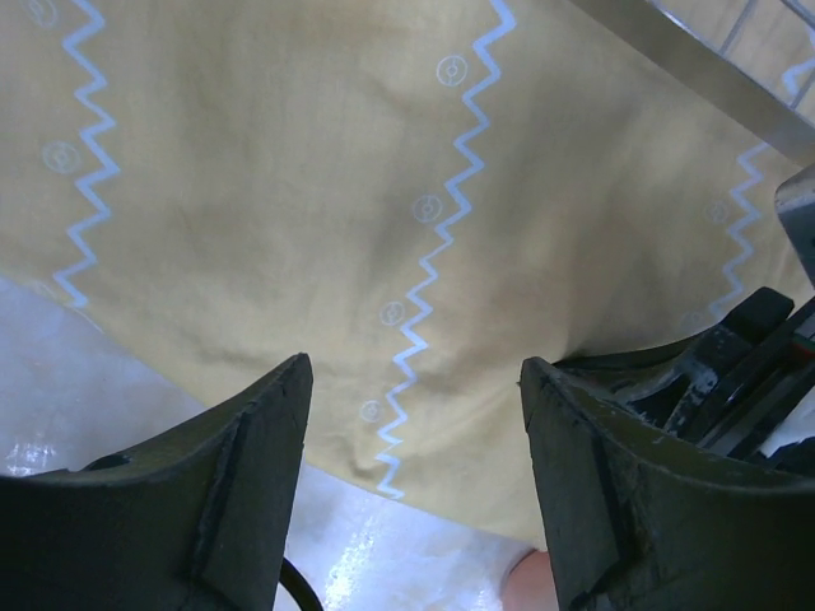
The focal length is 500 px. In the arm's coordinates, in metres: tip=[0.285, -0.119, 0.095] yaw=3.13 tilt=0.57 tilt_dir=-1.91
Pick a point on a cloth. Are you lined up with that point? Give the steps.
Cloth: pixel (420, 194)
Going straight down, the gripper lands at: (383, 293)
Error right in the picture ≈ 0.017 m
Error up in the picture ≈ 0.043 m
Picture right, in the arm's axes = (cos(yaw), sin(yaw)) = (cos(3.13), sin(3.13)) = (-1.000, 0.012)
Picture up, in the arm's axes = (-sin(yaw), cos(yaw)) = (-0.012, -1.000)
Move = error right * picture right + error up * picture up = 0.017 * (-1.000, 0.012) + 0.043 * (-0.012, -1.000) = (-0.018, -0.043) m
Goal = tip + move = (0.285, -0.119) + (-0.018, -0.043) = (0.267, -0.162) m
Length of the move = sqrt((-0.018)^2 + (-0.043)^2) = 0.047 m
Lined up (within 0.02 m)? 0.047 >= 0.02, so no
